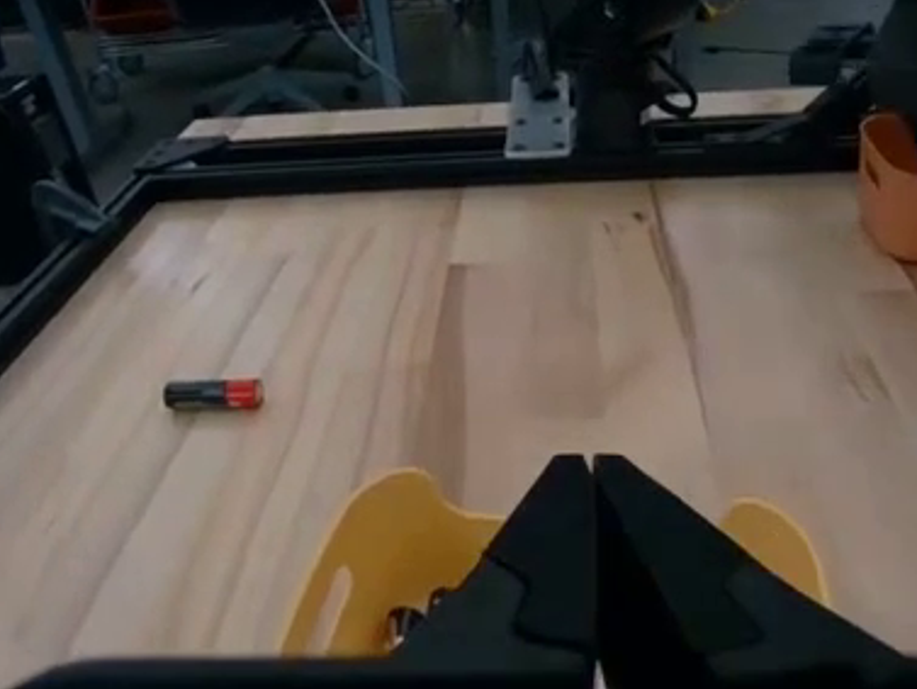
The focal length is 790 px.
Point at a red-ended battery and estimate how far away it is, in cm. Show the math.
Location: (222, 393)
Opposite edges: (164, 397), (261, 392)
Size in the image = √((261 - 164)² + (397 - 392)²) = 97 px
Physical size ≈ 5.2 cm
Depth = focal length × physical size / size in the image = 790 × 5.2 / 97 = 42.4 cm
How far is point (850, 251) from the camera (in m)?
0.49
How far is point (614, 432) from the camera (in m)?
0.38
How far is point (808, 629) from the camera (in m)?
0.06
